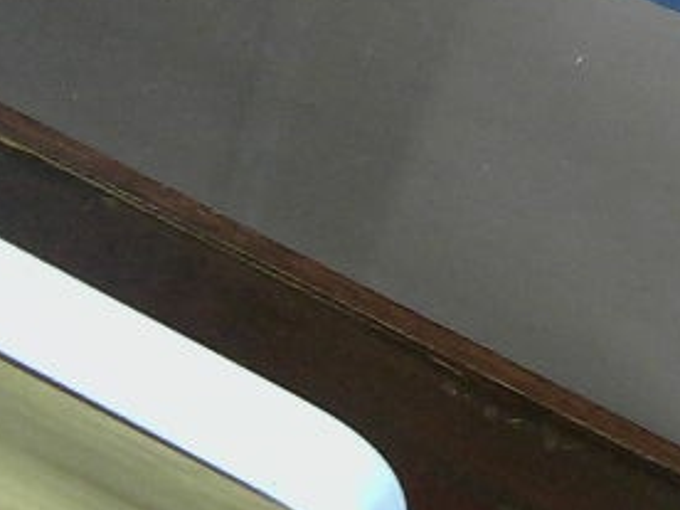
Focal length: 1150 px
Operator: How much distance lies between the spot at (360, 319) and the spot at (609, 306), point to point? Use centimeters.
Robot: 7.2
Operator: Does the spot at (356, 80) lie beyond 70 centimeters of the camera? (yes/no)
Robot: no
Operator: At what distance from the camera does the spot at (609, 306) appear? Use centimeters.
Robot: 32.0
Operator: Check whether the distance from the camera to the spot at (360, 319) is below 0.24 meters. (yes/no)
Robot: no
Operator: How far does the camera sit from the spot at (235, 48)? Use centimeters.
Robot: 32.1
